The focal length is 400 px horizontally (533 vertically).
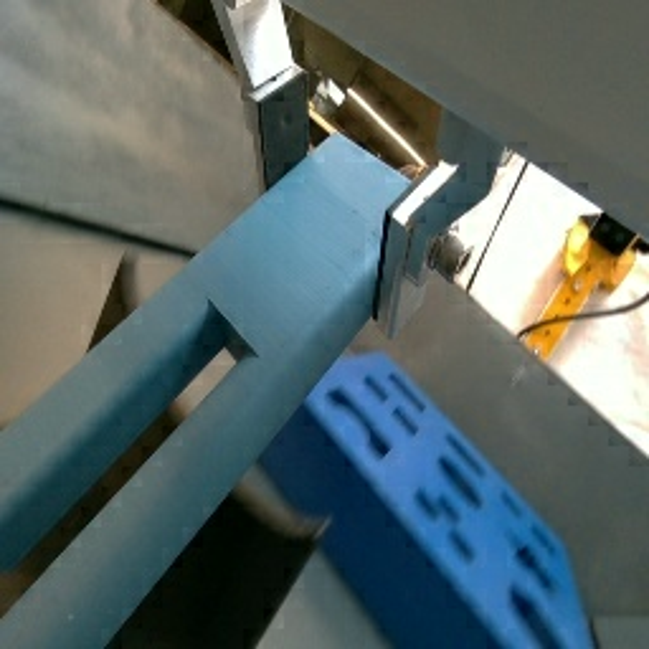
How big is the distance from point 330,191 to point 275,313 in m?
0.06

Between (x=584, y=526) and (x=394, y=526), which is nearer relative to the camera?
(x=394, y=526)

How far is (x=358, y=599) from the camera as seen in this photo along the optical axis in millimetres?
232

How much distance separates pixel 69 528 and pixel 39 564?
0.046ft

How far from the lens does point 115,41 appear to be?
37.6cm

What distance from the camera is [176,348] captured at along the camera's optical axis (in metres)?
0.17

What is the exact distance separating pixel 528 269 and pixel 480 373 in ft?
0.52

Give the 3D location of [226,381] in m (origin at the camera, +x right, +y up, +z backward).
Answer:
(-0.036, -0.017, -0.158)

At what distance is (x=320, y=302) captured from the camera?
0.17 metres

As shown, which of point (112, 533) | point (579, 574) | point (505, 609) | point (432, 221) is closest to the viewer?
point (112, 533)

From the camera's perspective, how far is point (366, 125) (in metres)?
3.73

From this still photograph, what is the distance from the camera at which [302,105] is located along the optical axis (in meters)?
0.21

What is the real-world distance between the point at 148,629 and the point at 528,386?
0.47 metres

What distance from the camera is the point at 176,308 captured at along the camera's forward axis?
174mm

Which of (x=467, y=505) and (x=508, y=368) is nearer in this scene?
(x=467, y=505)

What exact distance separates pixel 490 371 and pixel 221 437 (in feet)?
1.44

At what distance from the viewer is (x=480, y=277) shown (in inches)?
23.08

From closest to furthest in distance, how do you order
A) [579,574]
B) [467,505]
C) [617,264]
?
[467,505] < [579,574] < [617,264]

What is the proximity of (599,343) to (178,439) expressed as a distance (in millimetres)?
585

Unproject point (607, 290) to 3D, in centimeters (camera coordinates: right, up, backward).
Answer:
(38.6, 3.4, -52.0)

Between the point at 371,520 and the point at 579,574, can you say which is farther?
the point at 579,574

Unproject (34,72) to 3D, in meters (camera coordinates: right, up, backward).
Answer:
(-0.220, 0.147, -0.304)

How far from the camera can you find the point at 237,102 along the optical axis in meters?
0.54
